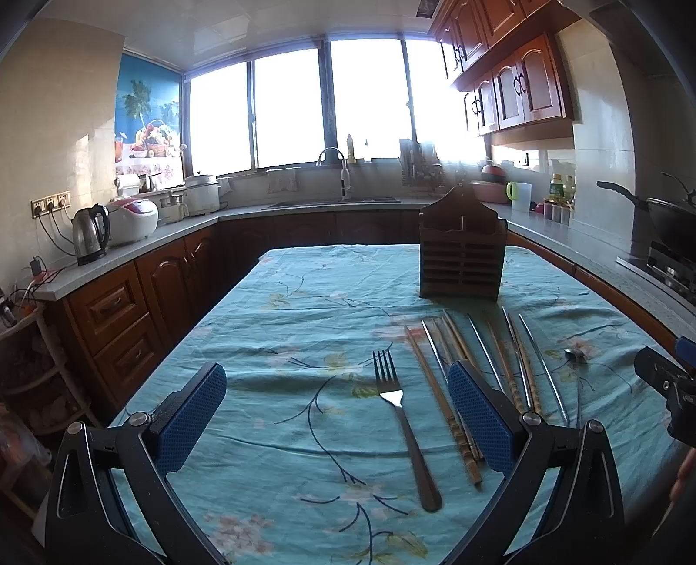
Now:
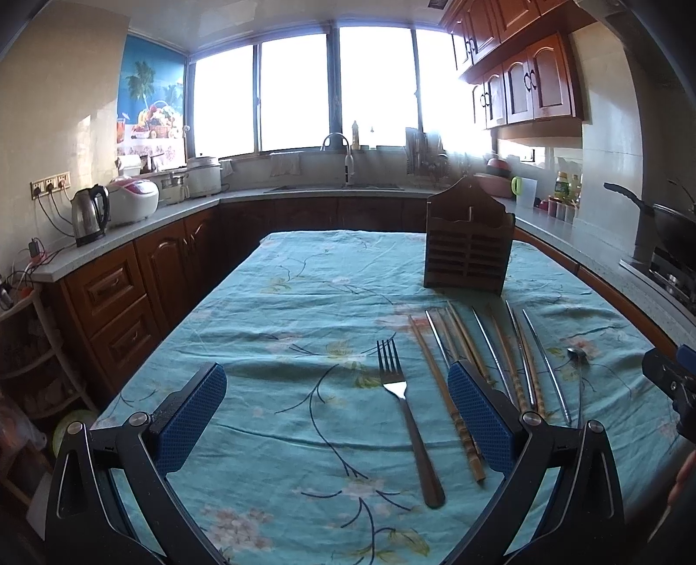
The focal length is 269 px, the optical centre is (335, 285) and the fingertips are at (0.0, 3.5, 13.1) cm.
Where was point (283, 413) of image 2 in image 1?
[283, 423]
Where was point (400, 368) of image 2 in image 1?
[396, 377]
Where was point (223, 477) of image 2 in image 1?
[226, 485]
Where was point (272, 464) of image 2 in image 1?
[273, 472]
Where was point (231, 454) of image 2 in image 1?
[233, 464]
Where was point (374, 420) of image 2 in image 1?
[372, 428]
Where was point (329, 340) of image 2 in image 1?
[326, 353]
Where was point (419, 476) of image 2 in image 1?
[416, 481]
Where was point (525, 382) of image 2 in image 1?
[521, 385]
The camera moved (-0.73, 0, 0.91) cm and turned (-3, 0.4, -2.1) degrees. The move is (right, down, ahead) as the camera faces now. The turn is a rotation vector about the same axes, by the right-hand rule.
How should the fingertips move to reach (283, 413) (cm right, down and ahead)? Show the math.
Same point in image 1: (283, 423)
Lens distortion: too large to triangulate
Estimated depth ≈ 21.0 cm
Right of the camera ≈ -4.4 cm
Down from the camera ≈ 11.0 cm
Offset = (right, down, depth) - fingertips = (-4.4, 11.0, 21.0) - (0.0, 3.5, 13.1) = (-4.4, 7.5, 7.9) cm
Between the fingers? no
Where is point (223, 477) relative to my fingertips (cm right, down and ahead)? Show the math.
Same point in image 1: (226, 485)
Lens distortion: too large to triangulate
Estimated depth ≈ 14.6 cm
Right of the camera ≈ -8.1 cm
Down from the camera ≈ 14.0 cm
Offset = (right, down, depth) - fingertips = (-8.1, 14.0, 14.6) - (0.0, 3.5, 13.1) = (-8.1, 10.5, 1.5) cm
Between the fingers? no
